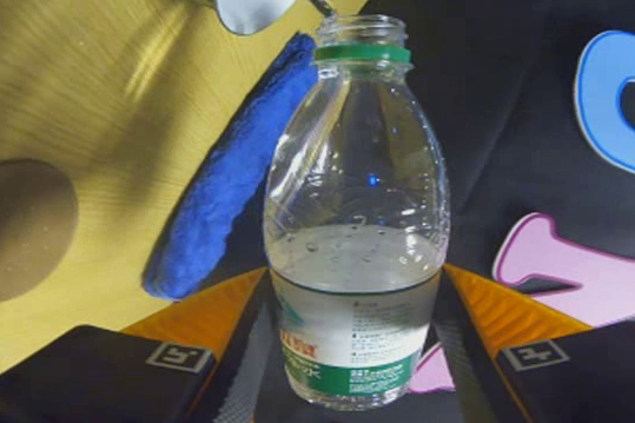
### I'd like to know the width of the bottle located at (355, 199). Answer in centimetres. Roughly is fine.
6 cm

